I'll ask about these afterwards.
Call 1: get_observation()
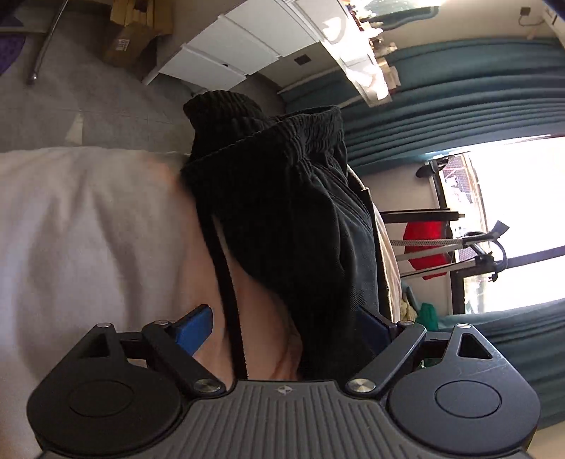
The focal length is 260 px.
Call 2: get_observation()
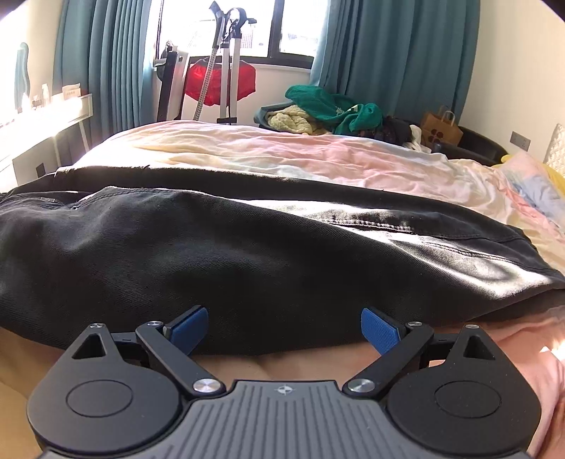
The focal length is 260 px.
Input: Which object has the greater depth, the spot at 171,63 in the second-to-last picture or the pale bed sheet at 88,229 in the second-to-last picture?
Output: the spot at 171,63 in the second-to-last picture
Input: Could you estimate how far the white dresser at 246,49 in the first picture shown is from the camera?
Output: 762 mm
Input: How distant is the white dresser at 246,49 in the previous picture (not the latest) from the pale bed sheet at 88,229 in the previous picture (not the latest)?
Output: 965 mm
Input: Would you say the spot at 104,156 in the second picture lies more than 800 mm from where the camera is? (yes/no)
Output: no
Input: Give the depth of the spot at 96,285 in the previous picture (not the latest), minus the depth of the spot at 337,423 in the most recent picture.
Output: 65 mm
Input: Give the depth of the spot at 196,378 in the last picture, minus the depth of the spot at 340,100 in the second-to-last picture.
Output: -1523 mm
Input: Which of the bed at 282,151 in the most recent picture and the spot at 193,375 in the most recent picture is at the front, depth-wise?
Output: the spot at 193,375 in the most recent picture
